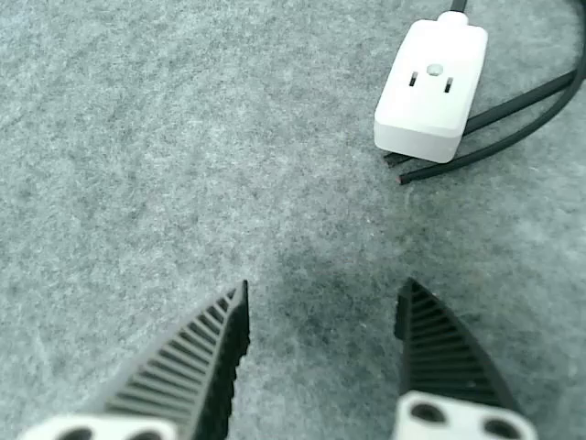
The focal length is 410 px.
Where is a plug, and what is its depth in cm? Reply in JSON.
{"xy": [424, 105], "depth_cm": 13.8}
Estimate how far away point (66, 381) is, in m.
0.154
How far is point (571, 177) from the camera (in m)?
0.148
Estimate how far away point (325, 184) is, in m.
0.161
